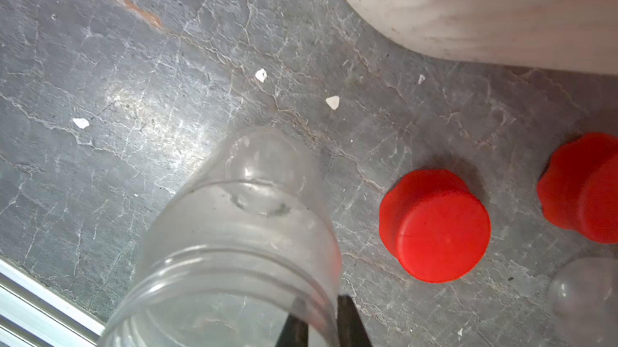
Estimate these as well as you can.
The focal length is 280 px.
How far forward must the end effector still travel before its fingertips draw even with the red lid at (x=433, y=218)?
The along-axis distance from the fingertips to the red lid at (x=433, y=218) works out to 8.2 centimeters.

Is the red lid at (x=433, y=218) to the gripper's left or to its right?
With respect to the fingers, the red lid at (x=433, y=218) is located on the right.

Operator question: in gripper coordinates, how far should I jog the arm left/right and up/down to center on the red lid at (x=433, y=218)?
To center the red lid at (x=433, y=218) on the tool axis, the gripper moves 7.2 centimeters to the right and 2.5 centimeters down.

